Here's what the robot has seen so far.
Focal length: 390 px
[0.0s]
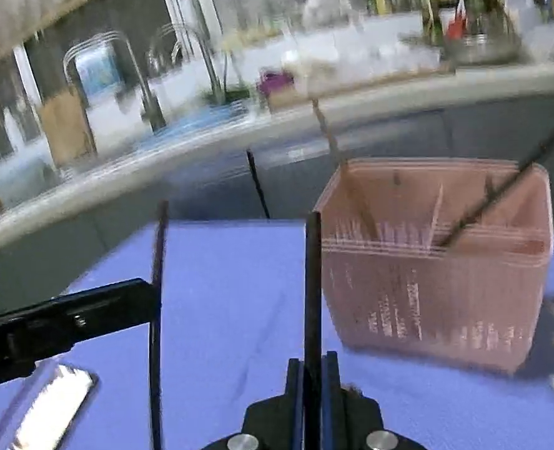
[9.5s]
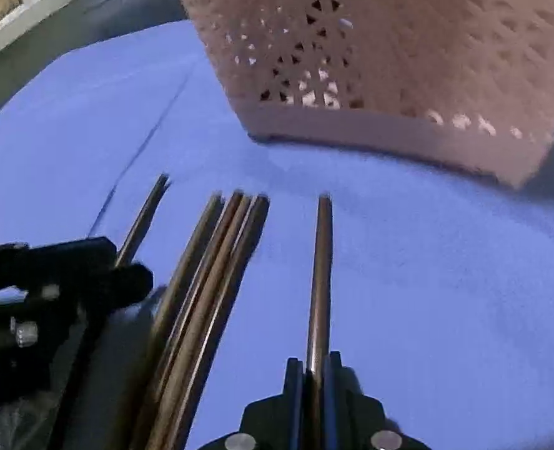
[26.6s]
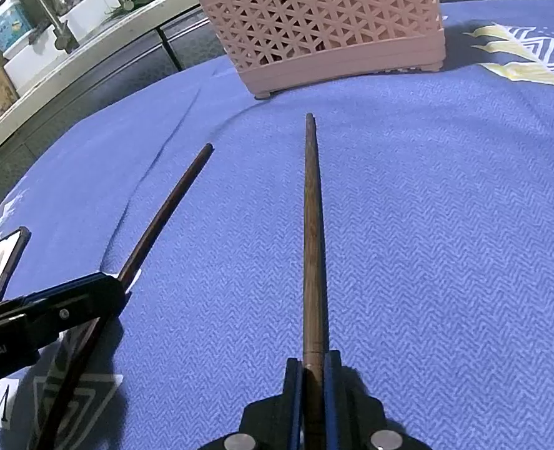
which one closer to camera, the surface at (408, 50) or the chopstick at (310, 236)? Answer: The chopstick at (310, 236).
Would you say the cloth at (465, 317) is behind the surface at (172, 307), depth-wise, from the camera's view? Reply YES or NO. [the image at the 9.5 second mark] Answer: NO.
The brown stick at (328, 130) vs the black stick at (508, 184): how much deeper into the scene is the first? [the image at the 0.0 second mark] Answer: 450 mm.
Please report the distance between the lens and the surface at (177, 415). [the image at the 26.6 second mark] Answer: 137 mm.
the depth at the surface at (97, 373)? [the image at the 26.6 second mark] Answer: 171 mm.
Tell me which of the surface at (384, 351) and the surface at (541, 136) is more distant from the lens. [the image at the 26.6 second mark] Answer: The surface at (541, 136).
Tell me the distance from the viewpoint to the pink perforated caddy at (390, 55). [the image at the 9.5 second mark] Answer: 132 mm.
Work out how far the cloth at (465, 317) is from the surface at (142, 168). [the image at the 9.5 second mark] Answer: 195 mm.
